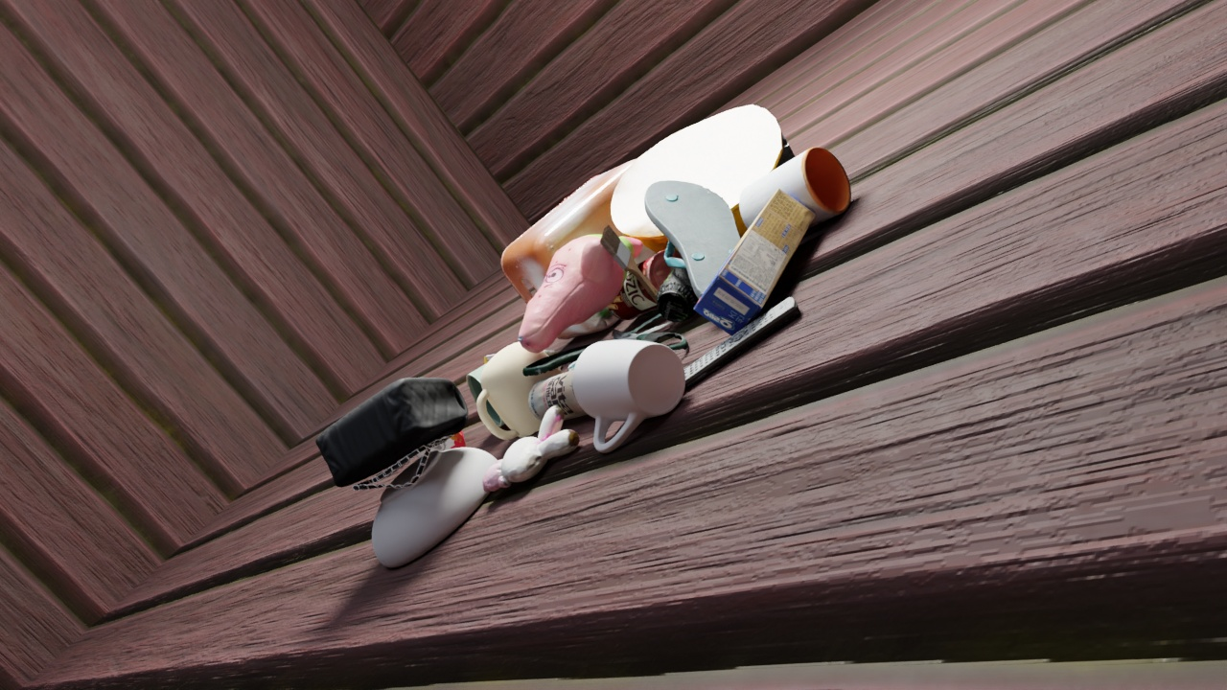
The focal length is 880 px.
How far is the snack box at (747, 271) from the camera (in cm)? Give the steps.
Edge pixels: (799, 202), (716, 325)
Actual size ≈ 15.8 cm
Size in the image = sqrt((799 - 716)^2 + (325 - 202)^2) = 148 px
Depth = focal length * actual size / size in the image = 880 * 15.8 / 148 = 93.9 cm
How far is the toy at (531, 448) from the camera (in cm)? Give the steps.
Edge pixels: (485, 490), (571, 429)
Actual size ≈ 11.4 cm
Size in the image = sqrt((571 - 485)^2 + (490 - 429)^2) = 105 px
Depth = focal length * actual size / size in the image = 880 * 11.4 / 105 = 95.5 cm
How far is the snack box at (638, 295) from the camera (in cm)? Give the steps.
Edge pixels: (660, 252), (623, 320)
Actual size ≈ 10.4 cm
Size in the image = sqrt((660 - 623)^2 + (320 - 252)^2) = 77 px
Depth = focal length * actual size / size in the image = 880 * 10.4 / 77 = 118.9 cm
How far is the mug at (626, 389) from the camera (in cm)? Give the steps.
Edge pixels: (572, 387), (685, 387)
Actual size ≈ 10.9 cm
Size in the image = 685 - 572 = 113 px
Depth = focal length * actual size / size in the image = 880 * 10.9 / 113 = 84.9 cm
